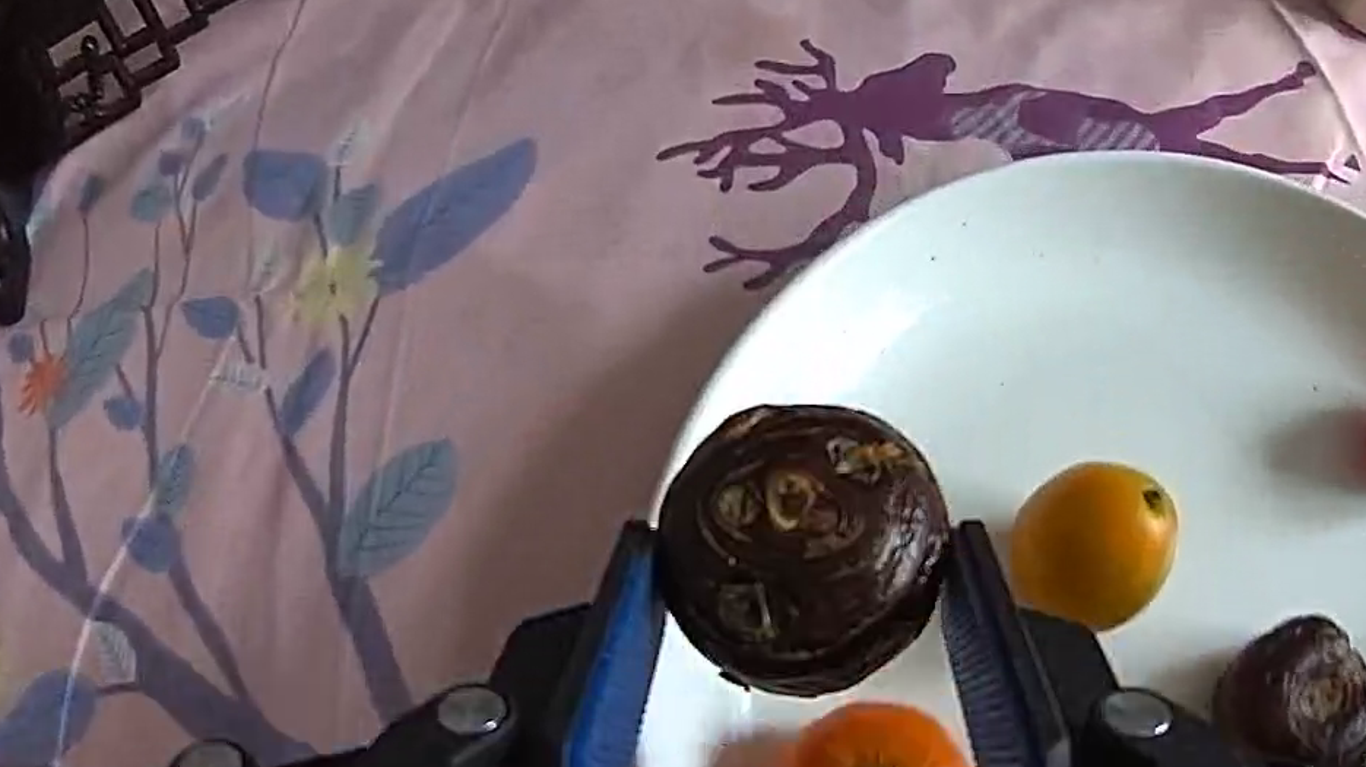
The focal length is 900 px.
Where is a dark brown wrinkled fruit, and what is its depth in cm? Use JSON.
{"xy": [802, 539], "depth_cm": 10.8}
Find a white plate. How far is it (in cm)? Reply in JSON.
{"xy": [1092, 262], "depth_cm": 23.2}
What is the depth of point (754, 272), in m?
0.249
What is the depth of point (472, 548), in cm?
20.6
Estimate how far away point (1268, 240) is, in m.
0.230
